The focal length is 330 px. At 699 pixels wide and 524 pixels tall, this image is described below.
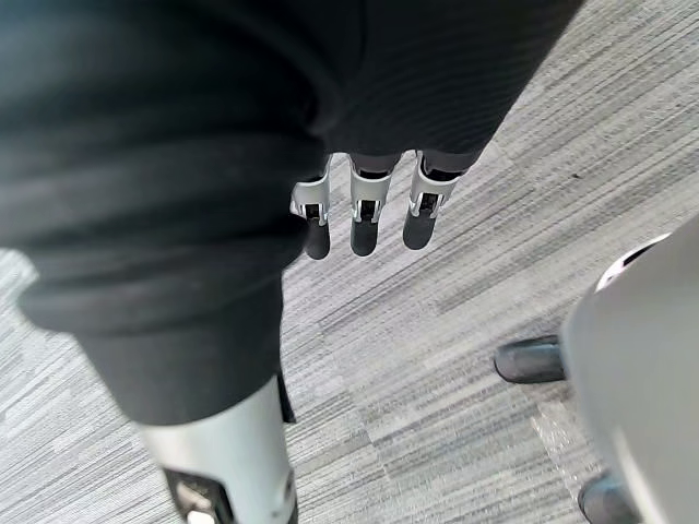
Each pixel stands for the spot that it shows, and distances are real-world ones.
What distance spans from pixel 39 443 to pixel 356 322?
109.8 centimetres

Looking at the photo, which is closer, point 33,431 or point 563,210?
point 563,210

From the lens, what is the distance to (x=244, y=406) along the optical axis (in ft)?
0.203

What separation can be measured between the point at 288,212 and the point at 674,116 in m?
0.692

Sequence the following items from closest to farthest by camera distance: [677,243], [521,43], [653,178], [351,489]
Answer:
[521,43] < [677,243] < [653,178] < [351,489]

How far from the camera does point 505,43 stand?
0.199ft

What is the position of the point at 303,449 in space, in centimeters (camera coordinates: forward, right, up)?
(64.6, -7.5, -33.7)

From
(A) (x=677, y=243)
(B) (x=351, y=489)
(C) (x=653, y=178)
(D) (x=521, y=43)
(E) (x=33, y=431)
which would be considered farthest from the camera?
(E) (x=33, y=431)

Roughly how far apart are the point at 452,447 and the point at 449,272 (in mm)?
291

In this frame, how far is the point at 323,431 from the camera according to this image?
2.078 feet

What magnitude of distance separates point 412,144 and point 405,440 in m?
0.590

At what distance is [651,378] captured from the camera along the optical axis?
0.473 ft

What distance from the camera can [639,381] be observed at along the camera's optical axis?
149 mm

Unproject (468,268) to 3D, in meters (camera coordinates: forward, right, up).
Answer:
(0.566, 0.217, 0.015)

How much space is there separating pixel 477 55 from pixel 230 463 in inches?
3.57

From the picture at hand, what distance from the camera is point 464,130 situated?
8.6 centimetres

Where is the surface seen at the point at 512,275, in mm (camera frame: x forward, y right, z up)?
(539, 279, 2)

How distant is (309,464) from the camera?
637 millimetres

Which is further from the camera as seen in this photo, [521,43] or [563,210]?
[563,210]

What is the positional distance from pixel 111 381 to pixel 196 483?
0.025 metres

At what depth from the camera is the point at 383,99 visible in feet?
0.229

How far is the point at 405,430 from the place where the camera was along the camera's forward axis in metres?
0.578

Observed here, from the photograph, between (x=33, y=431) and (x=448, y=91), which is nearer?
(x=448, y=91)
